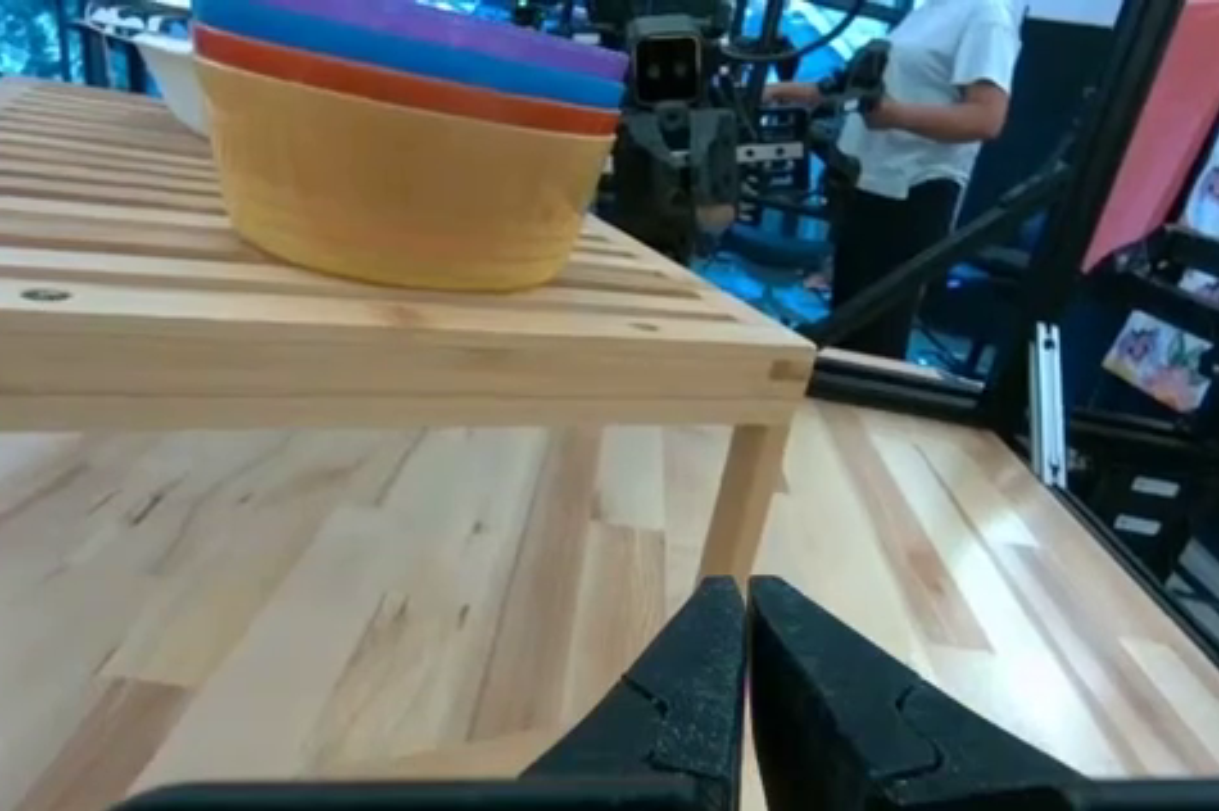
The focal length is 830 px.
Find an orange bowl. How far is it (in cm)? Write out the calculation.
Position in the image: (383, 85)
Edge pixels: (193, 42), (612, 130)
Span in the image = sqrt((612 - 193)**2 + (130 - 42)**2) = 428 px
Actual span ~ 10.4 cm
Distance from the camera = focal length * actual span / span in the image = 830 * 10.4 / 428 = 20.2 cm
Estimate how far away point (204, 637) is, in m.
0.322
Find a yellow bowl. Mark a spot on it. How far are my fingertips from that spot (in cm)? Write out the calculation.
Where the fingertips would meet: pixel (744, 614), depth ~ 11.0 cm
Yellow bowl: pixel (388, 193), depth ~ 20.6 cm
Forward = object depth - fingertip depth = 20.6 - 11.0 = 9.6 cm
Right of the fingertips ~ -7.9 cm
Down from the fingertips ~ -8.8 cm
Total distance = sqrt(forward**2 + right**2 + down**2) = sqrt(9.6**2 + (-7.9)**2 + (-8.8)**2) = 15.2 cm
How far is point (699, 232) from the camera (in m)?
0.533
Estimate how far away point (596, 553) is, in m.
0.441
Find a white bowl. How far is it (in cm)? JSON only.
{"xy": [165, 52], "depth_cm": 32.8}
